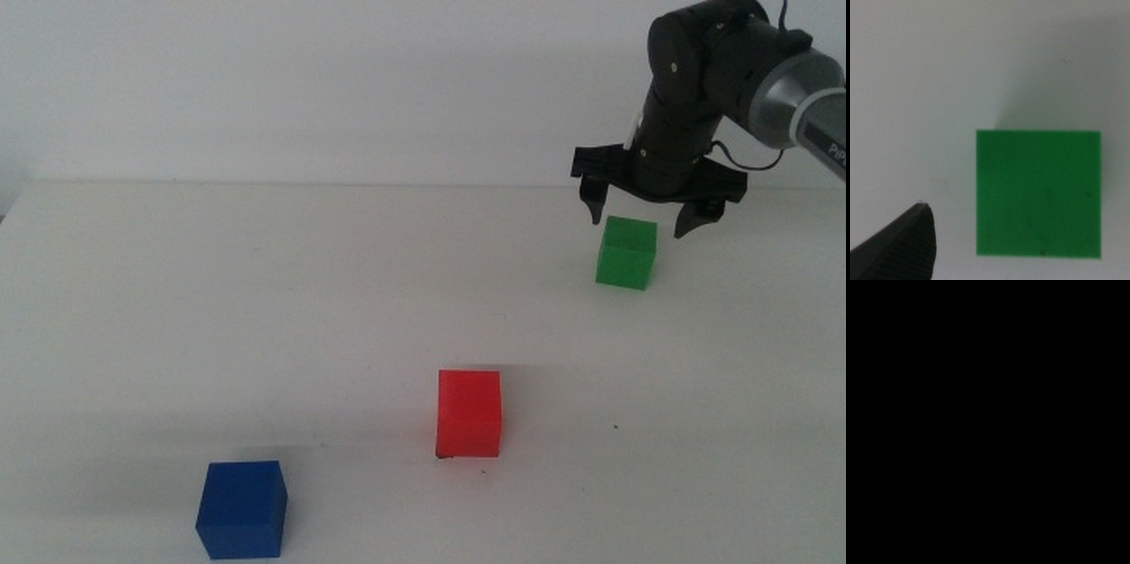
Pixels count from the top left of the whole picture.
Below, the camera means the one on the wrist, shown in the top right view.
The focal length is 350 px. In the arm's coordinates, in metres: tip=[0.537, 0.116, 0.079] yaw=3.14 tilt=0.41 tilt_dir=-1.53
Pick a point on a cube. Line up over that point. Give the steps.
Cube: pixel (1037, 193)
Spot straight below the gripper: (1036, 228)
Offset right in the picture ~ 0.001 m
Offset up in the picture ~ 0.014 m
Picture right, in the arm's axes = (cos(yaw), sin(yaw)) = (cos(3.14), sin(3.14)) = (-1.000, 0.002)
Picture up, in the arm's axes = (-sin(yaw), cos(yaw)) = (-0.002, -1.000)
Move = offset right * picture right + offset up * picture up = 0.001 * (-1.000, 0.002) + 0.014 * (-0.002, -1.000) = (-0.001, -0.014) m
Target = tip + move = (0.537, 0.116) + (-0.001, -0.014) = (0.536, 0.102) m
Length of the move = sqrt((-0.001)**2 + (-0.014)**2) = 0.014 m
Already lined up (within 0.02 m)? 0.014 < 0.02, so yes
